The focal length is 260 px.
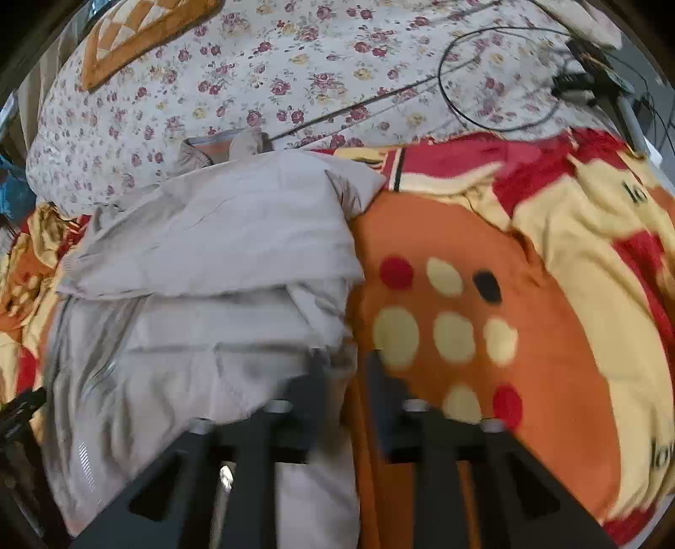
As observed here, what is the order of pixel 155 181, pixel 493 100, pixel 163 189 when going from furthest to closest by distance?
pixel 155 181, pixel 493 100, pixel 163 189

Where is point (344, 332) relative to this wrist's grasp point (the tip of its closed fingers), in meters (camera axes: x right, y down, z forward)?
(0.000, -0.013, 0.011)

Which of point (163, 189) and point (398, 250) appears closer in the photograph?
point (398, 250)

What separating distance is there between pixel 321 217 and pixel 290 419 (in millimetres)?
126

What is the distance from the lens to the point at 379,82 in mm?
275

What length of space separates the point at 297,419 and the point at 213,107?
0.43 metres

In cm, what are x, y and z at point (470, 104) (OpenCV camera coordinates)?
(18.7, -27.0, 27.3)

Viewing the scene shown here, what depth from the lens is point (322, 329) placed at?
0.14 metres

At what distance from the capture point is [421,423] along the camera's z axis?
0.07 metres

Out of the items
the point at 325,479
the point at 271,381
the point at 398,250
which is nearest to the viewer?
the point at 325,479

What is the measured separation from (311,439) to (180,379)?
0.11m

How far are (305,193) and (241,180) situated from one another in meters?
0.09

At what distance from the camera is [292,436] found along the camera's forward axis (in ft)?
0.23

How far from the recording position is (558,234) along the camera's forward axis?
0.17 meters

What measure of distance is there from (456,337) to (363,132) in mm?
303

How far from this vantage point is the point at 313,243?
0.509 feet

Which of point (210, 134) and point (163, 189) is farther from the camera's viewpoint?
point (210, 134)

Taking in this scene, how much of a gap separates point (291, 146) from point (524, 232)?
12.46 inches

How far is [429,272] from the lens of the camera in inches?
7.56

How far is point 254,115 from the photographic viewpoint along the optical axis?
300mm

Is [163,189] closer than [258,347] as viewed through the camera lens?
No

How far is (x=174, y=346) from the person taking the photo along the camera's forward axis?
0.15 metres

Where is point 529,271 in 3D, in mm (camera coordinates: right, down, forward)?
(166, -16, 187)

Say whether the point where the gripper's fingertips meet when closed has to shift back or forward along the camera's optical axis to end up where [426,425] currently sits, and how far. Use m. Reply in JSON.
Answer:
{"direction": "back", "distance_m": 0.060}

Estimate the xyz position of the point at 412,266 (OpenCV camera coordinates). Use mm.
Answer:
(55, -18, 196)

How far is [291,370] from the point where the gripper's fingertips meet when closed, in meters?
0.03

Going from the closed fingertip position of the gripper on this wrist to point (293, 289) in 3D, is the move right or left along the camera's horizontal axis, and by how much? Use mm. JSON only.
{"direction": "left", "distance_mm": 30}
